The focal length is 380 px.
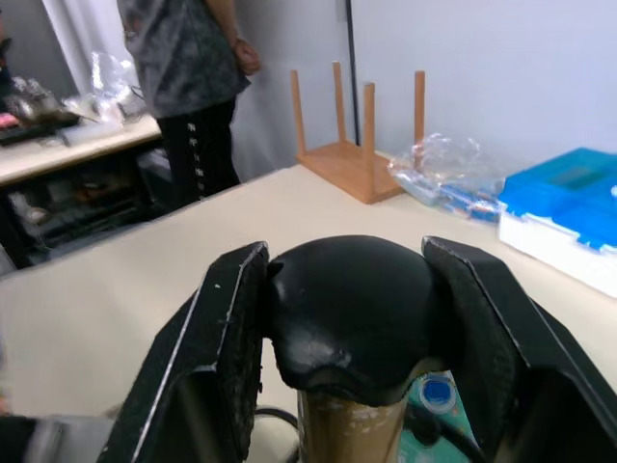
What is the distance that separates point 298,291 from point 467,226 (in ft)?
1.959

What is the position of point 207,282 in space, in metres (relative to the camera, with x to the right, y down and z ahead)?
(-0.019, 0.010, 0.074)

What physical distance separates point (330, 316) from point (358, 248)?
0.073ft

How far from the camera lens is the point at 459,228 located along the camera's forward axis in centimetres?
61.3

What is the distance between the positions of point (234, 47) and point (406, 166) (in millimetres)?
797

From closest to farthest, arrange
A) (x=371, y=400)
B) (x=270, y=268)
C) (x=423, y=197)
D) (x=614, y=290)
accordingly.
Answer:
(x=371, y=400)
(x=270, y=268)
(x=614, y=290)
(x=423, y=197)

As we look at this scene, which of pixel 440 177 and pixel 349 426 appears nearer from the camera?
pixel 349 426

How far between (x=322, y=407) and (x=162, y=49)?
1213mm

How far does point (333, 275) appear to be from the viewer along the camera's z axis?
81 millimetres

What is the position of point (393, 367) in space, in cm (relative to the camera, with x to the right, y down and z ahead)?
(1.6, 2.5, 6.8)

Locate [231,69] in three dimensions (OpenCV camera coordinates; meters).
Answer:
(-0.242, -0.510, 1.209)

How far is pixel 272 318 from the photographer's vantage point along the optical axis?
8.0 centimetres

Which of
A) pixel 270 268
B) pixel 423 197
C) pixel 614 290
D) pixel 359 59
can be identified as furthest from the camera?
pixel 359 59

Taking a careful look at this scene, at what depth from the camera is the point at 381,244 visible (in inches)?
3.65

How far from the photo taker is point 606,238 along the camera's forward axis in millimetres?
431

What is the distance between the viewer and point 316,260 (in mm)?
87

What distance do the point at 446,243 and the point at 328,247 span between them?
28mm

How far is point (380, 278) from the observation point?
80 mm

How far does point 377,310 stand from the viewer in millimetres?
73

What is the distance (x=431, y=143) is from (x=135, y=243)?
59.3cm

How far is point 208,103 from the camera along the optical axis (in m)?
1.181

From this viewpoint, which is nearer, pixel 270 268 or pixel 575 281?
pixel 270 268

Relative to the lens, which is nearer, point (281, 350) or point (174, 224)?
point (281, 350)
